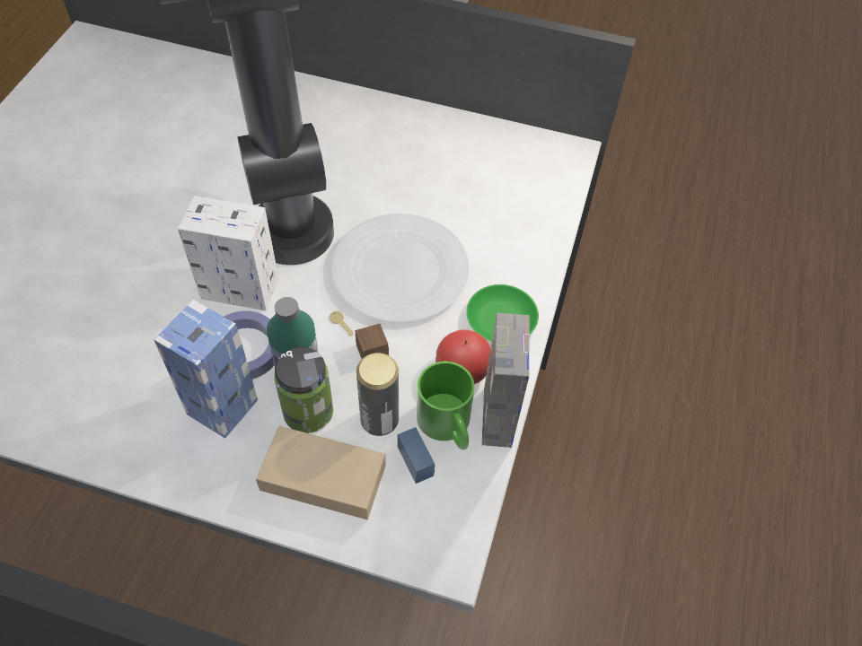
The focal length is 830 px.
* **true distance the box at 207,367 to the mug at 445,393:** 0.34 meters
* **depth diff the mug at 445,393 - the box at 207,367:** 0.17 meters
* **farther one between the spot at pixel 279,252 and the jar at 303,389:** the spot at pixel 279,252
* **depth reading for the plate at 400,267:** 1.29 meters
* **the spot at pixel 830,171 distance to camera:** 2.54 meters
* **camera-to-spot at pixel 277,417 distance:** 1.14 meters
